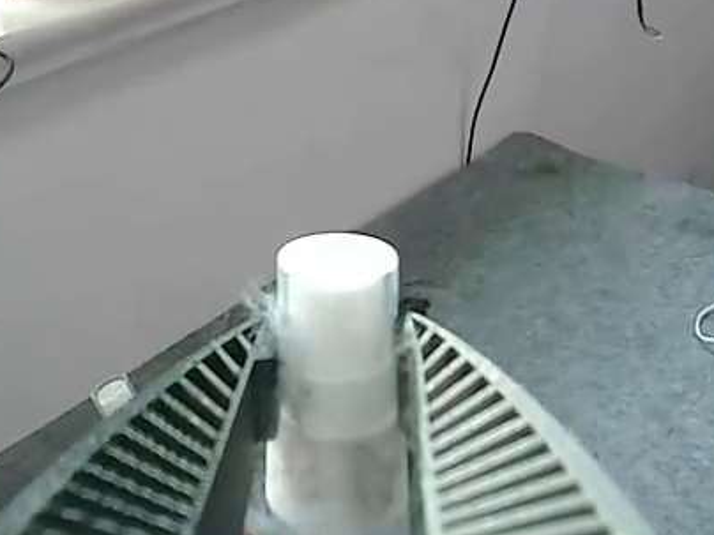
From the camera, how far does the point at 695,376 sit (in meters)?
0.521

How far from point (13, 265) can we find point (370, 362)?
1.377 feet

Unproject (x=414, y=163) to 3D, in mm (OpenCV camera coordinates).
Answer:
(53, -96, 731)

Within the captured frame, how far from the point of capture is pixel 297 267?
5.12 inches

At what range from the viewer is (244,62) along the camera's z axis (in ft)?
1.831

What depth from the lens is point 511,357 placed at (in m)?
0.555

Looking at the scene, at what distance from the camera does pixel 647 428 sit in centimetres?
49.2

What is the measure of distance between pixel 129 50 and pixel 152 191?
0.099 m

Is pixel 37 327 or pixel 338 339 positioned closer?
pixel 338 339

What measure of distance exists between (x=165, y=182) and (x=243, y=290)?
0.125 meters

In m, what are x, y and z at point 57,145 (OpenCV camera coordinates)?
(-0.185, -0.075, 0.481)

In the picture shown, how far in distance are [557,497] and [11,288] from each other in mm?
468

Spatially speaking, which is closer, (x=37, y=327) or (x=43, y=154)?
(x=43, y=154)

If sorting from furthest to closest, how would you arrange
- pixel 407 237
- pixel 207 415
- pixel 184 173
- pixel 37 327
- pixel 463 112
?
pixel 463 112 > pixel 407 237 > pixel 184 173 > pixel 37 327 > pixel 207 415

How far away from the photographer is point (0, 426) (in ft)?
1.712

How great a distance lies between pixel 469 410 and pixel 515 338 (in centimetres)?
47.3

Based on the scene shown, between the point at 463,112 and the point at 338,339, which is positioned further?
the point at 463,112

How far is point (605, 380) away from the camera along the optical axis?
1.728 ft

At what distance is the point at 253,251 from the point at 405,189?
17.7 centimetres

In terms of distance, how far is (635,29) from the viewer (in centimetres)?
91.1

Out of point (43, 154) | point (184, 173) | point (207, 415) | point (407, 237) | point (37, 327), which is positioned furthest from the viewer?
point (407, 237)

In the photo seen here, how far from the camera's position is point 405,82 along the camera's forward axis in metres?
0.684

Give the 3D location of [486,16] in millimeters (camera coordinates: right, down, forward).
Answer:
(120, -232, 731)
